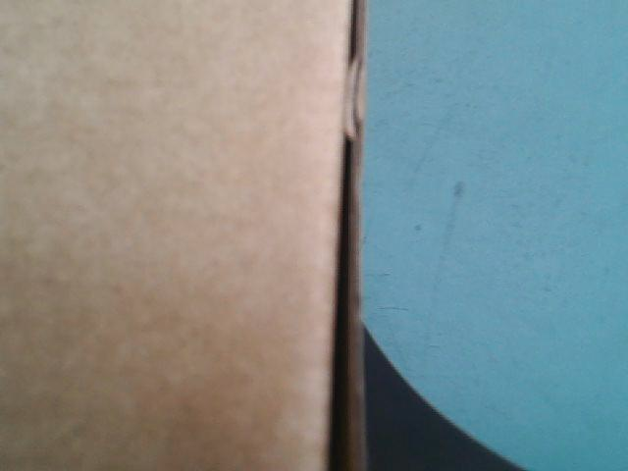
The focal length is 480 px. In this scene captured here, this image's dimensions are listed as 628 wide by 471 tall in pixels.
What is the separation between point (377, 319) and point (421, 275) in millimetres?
40

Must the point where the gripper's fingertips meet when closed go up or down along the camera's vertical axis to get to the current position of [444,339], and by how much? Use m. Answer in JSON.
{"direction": "down", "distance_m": 0.048}

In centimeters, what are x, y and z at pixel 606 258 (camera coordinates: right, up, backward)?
(19.4, -3.0, -32.3)

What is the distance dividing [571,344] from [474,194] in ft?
0.374

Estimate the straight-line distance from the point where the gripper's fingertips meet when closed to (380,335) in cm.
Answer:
19.5

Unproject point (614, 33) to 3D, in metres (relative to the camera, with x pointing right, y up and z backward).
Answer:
(0.212, 0.126, -0.344)

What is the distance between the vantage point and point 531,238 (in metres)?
0.321

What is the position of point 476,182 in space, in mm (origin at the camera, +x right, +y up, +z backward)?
(109, 21, -324)

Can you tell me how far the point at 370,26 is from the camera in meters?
0.333

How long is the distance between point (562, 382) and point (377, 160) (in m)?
0.184

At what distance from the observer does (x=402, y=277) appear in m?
0.313

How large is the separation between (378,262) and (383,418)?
0.793 ft

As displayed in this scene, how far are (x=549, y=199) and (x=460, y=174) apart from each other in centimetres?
6.1

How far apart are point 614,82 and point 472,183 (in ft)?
0.413

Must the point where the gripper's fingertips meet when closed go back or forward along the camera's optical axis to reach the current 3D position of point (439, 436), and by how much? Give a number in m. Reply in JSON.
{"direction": "back", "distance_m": 0.053}

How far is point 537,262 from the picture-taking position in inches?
12.59

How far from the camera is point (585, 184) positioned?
0.328m

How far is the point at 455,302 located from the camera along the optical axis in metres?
0.313

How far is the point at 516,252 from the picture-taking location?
0.320 metres

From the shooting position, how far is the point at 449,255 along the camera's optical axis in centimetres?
31.7

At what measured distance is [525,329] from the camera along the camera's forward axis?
31.4cm

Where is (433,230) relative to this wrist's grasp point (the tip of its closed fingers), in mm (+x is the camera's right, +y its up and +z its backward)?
(77, 21, -196)
